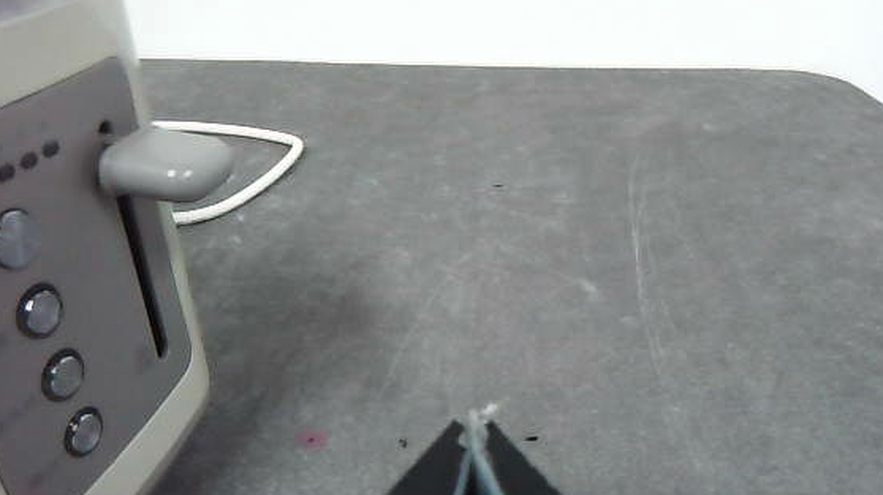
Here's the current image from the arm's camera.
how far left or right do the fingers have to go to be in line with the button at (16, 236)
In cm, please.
11.1 cm to the left.
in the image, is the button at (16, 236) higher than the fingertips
Yes.
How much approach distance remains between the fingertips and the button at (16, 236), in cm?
4.9 cm.
